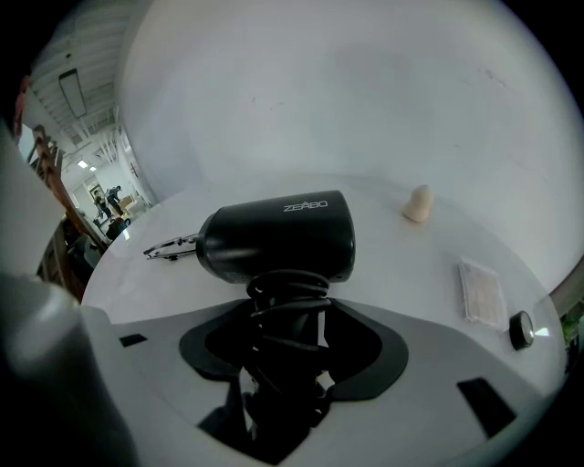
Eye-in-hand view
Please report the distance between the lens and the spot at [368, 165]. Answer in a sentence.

Measured from the camera, the spot at [368, 165] is 39.5 cm away.

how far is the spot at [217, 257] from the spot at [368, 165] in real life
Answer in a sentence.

The spot at [217, 257] lies at a distance from the spot at [368, 165] of about 48.9 cm.

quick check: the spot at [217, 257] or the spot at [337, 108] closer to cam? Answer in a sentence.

Measured from the camera, the closer of the spot at [217, 257] and the spot at [337, 108] is the spot at [217, 257].

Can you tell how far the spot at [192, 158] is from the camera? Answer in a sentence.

In this image, the depth of the spot at [192, 158] is roughly 57.0 cm.

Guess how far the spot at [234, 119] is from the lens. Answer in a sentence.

In this image, the depth of the spot at [234, 119] is roughly 39.6 cm.

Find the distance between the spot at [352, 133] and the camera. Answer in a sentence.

From where the picture was taken, the spot at [352, 133] is about 34.5 cm away.

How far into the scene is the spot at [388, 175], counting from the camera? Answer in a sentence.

The distance from the camera to the spot at [388, 175] is 38.8 cm.

